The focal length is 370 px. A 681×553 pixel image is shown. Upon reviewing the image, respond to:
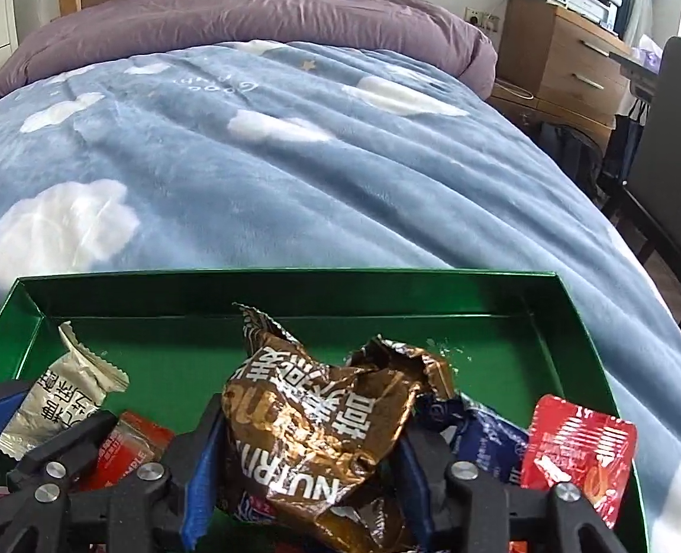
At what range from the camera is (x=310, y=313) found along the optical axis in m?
0.176

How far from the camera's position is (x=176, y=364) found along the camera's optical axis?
15.4 centimetres

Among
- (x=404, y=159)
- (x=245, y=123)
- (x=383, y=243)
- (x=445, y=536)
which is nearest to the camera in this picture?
(x=445, y=536)

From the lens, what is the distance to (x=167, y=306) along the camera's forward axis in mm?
166

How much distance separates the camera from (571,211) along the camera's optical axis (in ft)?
0.969

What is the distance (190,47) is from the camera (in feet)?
2.517

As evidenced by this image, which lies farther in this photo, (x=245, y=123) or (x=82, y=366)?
(x=245, y=123)

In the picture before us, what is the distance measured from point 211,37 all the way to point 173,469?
0.997 metres

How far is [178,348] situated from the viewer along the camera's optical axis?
0.160 metres

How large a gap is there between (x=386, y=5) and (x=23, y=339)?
1.106 metres

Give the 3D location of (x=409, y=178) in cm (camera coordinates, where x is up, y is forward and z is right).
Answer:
(7.4, 26.5, 5.3)

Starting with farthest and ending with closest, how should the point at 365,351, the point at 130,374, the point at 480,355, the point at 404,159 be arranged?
1. the point at 404,159
2. the point at 480,355
3. the point at 130,374
4. the point at 365,351

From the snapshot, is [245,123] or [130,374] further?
[245,123]

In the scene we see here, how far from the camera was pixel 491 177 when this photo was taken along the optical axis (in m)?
0.309

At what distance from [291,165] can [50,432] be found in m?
0.245

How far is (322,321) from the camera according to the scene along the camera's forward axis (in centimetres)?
17.7

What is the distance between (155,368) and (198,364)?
0.85 inches

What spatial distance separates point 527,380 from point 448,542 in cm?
12.6

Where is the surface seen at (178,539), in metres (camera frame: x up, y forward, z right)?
(-0.053, 0.054, -0.032)

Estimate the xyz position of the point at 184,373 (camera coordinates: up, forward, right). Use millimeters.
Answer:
(-44, 152, -71)

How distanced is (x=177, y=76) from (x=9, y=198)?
1.269 feet

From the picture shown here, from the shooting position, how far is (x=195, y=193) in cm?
23.7

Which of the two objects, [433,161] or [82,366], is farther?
[433,161]
